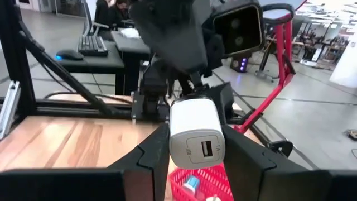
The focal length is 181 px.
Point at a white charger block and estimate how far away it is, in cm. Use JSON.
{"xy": [194, 131], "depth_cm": 8.6}
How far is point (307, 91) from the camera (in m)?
4.280
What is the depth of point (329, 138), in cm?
247.5
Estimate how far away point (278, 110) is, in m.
3.077
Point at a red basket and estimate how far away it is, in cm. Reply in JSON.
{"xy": [194, 181], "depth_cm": 37.7}
